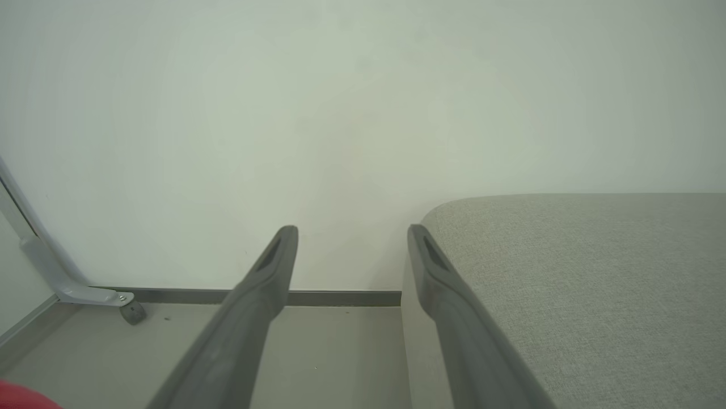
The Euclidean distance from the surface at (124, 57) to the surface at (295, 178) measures 337 millimetres.
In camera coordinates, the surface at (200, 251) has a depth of 644 millimetres.
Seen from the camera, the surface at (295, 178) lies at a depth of 531 millimetres.
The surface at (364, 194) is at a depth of 538 millimetres.
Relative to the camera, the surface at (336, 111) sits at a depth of 462 millimetres.
